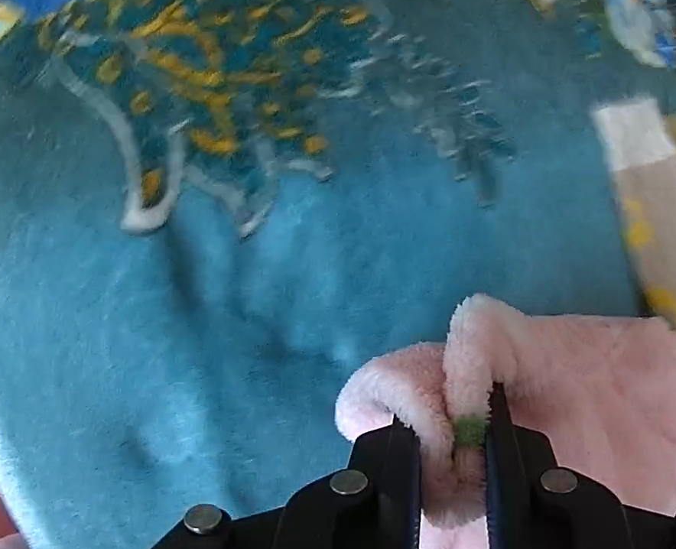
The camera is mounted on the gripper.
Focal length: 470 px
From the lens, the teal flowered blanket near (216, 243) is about 15.5 centimeters away.
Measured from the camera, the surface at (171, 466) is 13.8 centimeters away.
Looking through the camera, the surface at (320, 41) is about 18.0 centimeters away.
